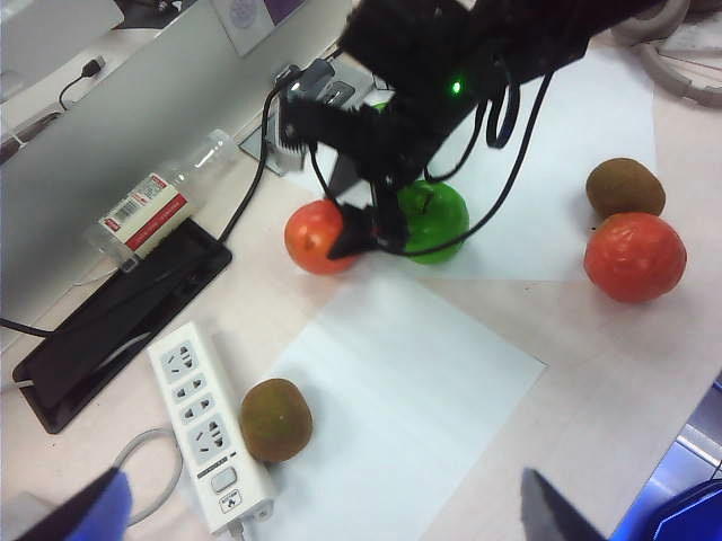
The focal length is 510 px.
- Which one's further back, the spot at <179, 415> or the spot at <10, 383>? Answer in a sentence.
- Of the spot at <179, 415> and the spot at <10, 383>, the camera is farther from the spot at <10, 383>.
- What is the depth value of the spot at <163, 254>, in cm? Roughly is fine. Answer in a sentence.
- From the lens, the spot at <163, 254> is about 61 centimetres away.
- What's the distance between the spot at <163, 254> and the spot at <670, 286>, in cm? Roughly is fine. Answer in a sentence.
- The spot at <163, 254> and the spot at <670, 286> are 53 centimetres apart.
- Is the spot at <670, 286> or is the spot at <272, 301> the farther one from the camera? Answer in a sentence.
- Checking the spot at <670, 286> against the spot at <272, 301>, the farther from the camera turns out to be the spot at <272, 301>.
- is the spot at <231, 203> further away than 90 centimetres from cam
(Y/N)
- N
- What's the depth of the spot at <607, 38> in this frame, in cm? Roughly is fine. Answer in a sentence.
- From where the picture was taken, the spot at <607, 38> is about 62 centimetres away.
